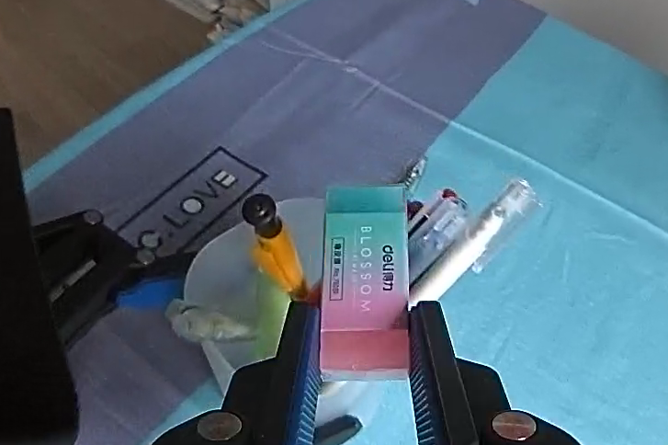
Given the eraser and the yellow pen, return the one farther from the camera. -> the yellow pen
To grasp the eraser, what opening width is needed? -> about 19 mm
